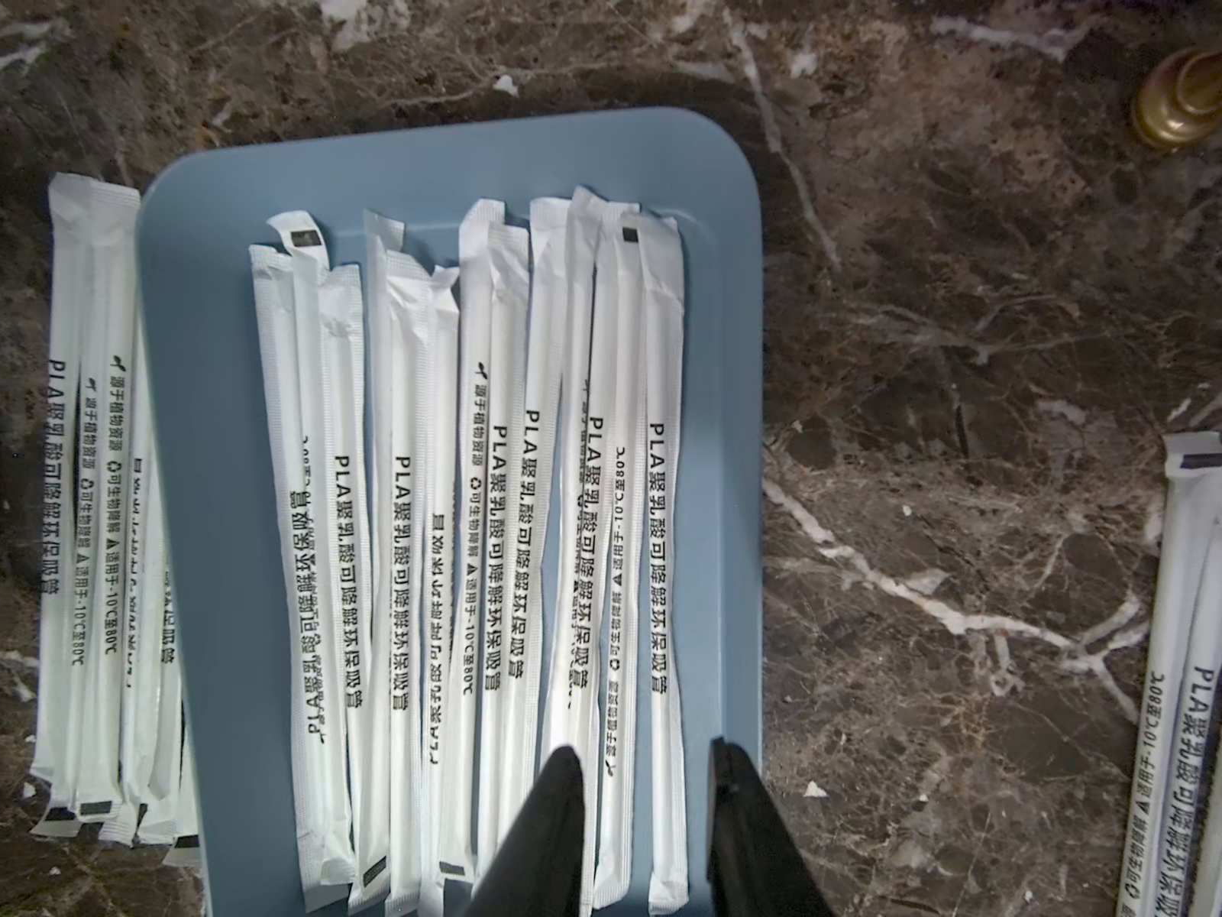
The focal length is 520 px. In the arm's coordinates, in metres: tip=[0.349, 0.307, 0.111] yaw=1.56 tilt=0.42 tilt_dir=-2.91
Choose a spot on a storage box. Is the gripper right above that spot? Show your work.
Storage box: at (192, 397)
Where the gripper would land: (669, 610)
Offset right in the image ≈ -0.150 m
Offset up in the image ≈ 0.067 m
Image right, in the arm's axes = (cos(yaw), sin(yaw)) = (cos(1.56), sin(1.56)) = (0.011, 1.000)
Image up, in the arm's axes = (-sin(yaw), cos(yaw)) = (-1.000, 0.011)
Move = offset right · image right + offset up · image up = -0.150 · (0.011, 1.000) + 0.067 · (-1.000, 0.011) = (-0.069, -0.149) m
New position = tip + move = (0.349, 0.307) + (-0.069, -0.149) = (0.280, 0.158) m
Length of the move = √((-0.069)² + (-0.149)²) = 0.164 m
Lined up (within 0.02 m)? 0.164 ≥ 0.02, so no
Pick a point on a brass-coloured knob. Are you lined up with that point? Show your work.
Brass-coloured knob: at (1214, 79)
Where the gripper would land: (669, 610)
Offset right in the image ≈ 0.153 m
Offset up in the image ≈ 0.154 m
Image right, in the arm's axes = (cos(yaw), sin(yaw)) = (cos(1.56), sin(1.56)) = (0.011, 1.000)
Image up, in the arm's axes = (-sin(yaw), cos(yaw)) = (-1.000, 0.011)
Move = offset right · image right + offset up · image up = 0.153 · (0.011, 1.000) + 0.154 · (-1.000, 0.011) = (-0.152, 0.155) m
New position = tip + move = (0.349, 0.307) + (-0.152, 0.155) = (0.197, 0.462) m
Length of the move = √((-0.152)² + 0.155²) = 0.217 m
Lined up (within 0.02 m)? 0.217 ≥ 0.02, so no
